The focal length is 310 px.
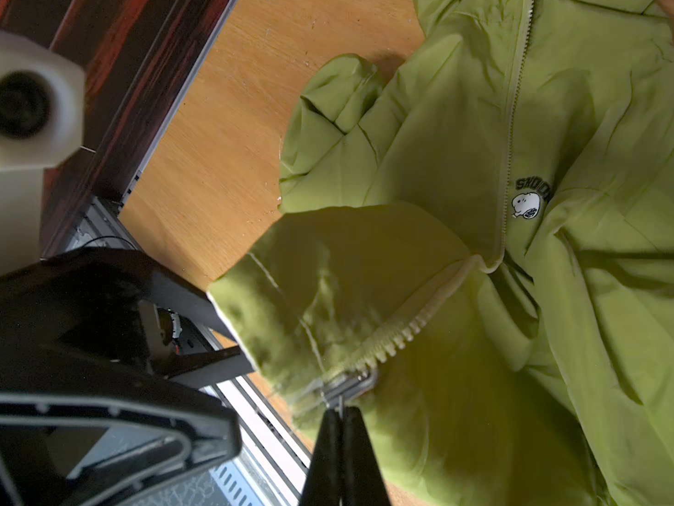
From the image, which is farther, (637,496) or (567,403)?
(567,403)

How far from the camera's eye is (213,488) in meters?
0.438

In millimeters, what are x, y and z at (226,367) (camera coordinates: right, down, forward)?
(-47, 45, 132)

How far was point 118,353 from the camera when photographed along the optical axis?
13.1 centimetres

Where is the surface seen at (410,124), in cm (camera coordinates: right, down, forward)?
(7.9, -12.8, 32.5)

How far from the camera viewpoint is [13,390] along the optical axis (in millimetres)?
73

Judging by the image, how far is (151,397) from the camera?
0.272 feet

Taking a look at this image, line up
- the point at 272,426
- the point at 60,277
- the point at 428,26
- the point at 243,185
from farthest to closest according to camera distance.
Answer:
the point at 243,185 > the point at 272,426 > the point at 428,26 > the point at 60,277

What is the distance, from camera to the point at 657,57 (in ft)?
0.869

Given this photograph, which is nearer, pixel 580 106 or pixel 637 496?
pixel 637 496

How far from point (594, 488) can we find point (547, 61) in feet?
1.198

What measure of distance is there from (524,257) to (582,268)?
4.6cm

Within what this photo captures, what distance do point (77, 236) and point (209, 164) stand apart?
33.9cm

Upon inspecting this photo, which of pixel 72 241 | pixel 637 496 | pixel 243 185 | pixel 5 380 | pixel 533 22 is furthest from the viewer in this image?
pixel 72 241

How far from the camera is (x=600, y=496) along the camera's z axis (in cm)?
25.1

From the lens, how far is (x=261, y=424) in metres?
0.423

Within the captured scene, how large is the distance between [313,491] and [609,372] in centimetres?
28.8

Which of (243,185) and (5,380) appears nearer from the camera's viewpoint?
(5,380)

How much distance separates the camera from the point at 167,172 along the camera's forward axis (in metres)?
0.548

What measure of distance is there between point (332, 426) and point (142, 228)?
595 millimetres

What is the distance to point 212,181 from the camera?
0.506m

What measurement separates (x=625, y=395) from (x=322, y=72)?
415 mm

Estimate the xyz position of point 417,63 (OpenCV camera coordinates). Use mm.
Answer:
(91, -200, 344)
